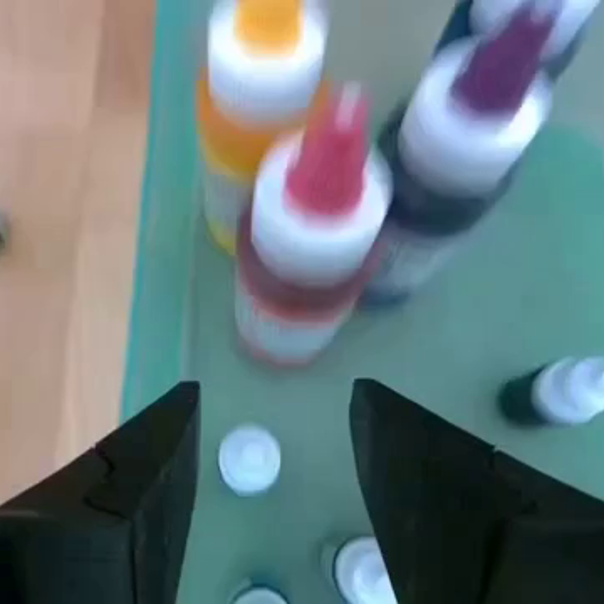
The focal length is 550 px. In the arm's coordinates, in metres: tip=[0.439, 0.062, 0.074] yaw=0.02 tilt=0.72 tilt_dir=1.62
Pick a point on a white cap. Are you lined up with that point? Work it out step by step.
White cap: pixel (250, 458)
Where the gripper would land, going straight down: (272, 434)
Offset right in the picture ≈ -0.006 m
Offset up in the picture ≈ -0.008 m
Picture right, in the arm's axes = (cos(yaw), sin(yaw)) = (cos(0.02), sin(0.02)) = (1.000, 0.020)
Picture up, in the arm's axes = (-sin(yaw), cos(yaw)) = (-0.020, 1.000)
Move = offset right × picture right + offset up × picture up = -0.006 × (1.000, 0.020) + (-0.008) × (-0.020, 1.000) = (-0.006, -0.008) m
Goal = tip + move = (0.439, 0.062) + (-0.006, -0.008) = (0.433, 0.054) m
Distance to move = √((-0.006)² + (-0.008)²) = 0.010 m
Lined up (within 0.02 m)? 0.010 < 0.02, so yes
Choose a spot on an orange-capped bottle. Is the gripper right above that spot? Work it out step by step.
Orange-capped bottle: pixel (262, 81)
Where the gripper would land, going straight down: (272, 434)
Offset right in the picture ≈ -0.004 m
Offset up in the picture ≈ 0.067 m
Picture right, in the arm's axes = (cos(yaw), sin(yaw)) = (cos(0.02), sin(0.02)) = (1.000, 0.020)
Picture up, in the arm's axes = (-sin(yaw), cos(yaw)) = (-0.020, 1.000)
Move = offset right × picture right + offset up × picture up = -0.004 × (1.000, 0.020) + 0.067 × (-0.020, 1.000) = (-0.005, 0.067) m
Goal = tip + move = (0.439, 0.062) + (-0.005, 0.067) = (0.434, 0.129) m
Distance to move = √((-0.005)² + 0.067²) = 0.067 m
Lined up (within 0.02 m)? 0.067 ≥ 0.02, so no
